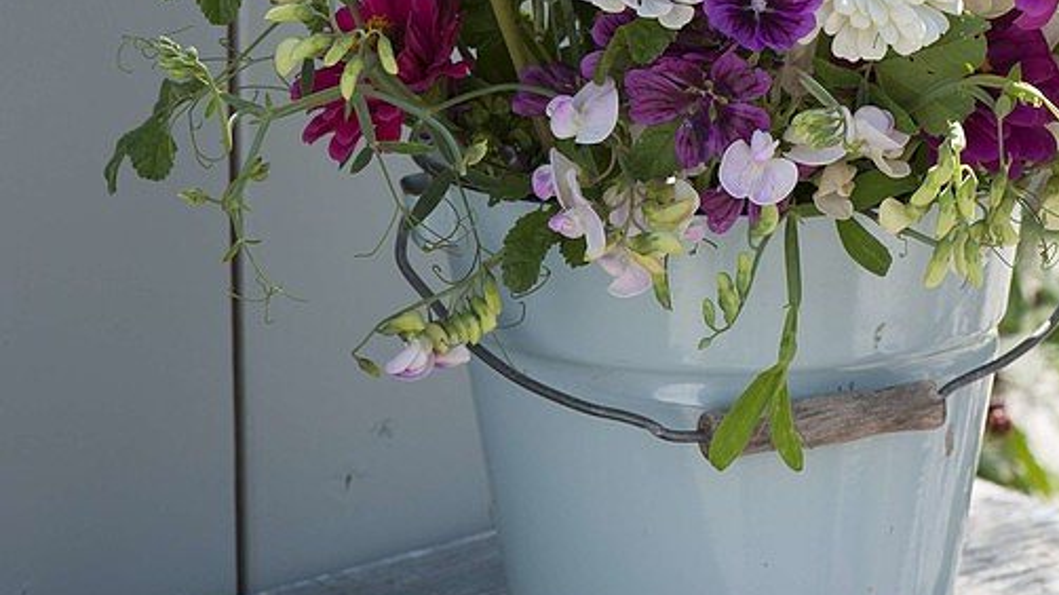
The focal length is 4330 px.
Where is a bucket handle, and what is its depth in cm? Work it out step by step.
Position in the image: (806, 414)
Edge pixels: (486, 366), (1057, 330)
Apparent span = sqrt((1057 - 486)^2 + (366 - 330)^2) = 572 px
Actual span: about 21.2 cm
Depth = focal length * actual span / apparent span = 4330 * 21.2 / 572 = 160.5 cm
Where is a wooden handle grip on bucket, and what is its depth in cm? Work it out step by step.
Position in the image: (849, 416)
Edge pixels: (699, 437), (944, 401)
Apparent span = sqrt((944 - 699)^2 + (437 - 401)^2) = 248 px
Actual span: about 9.1 cm
Depth = focal length * actual span / apparent span = 4330 * 9.1 / 248 = 158.9 cm
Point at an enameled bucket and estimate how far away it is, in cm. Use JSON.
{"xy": [733, 558], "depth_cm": 161.9}
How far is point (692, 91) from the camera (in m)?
1.50
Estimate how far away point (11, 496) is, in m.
1.80
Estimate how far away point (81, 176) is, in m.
1.80
